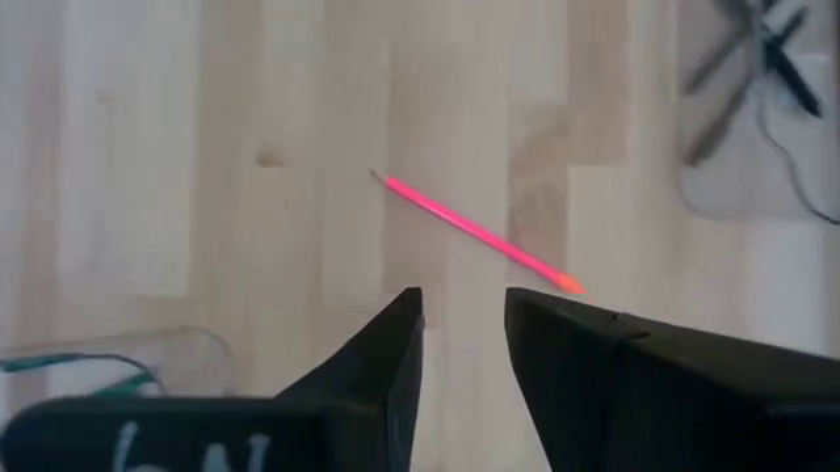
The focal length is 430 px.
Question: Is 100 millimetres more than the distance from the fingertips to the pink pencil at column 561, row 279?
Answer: Nope.

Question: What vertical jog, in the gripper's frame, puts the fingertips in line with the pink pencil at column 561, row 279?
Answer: Down by 92 millimetres.

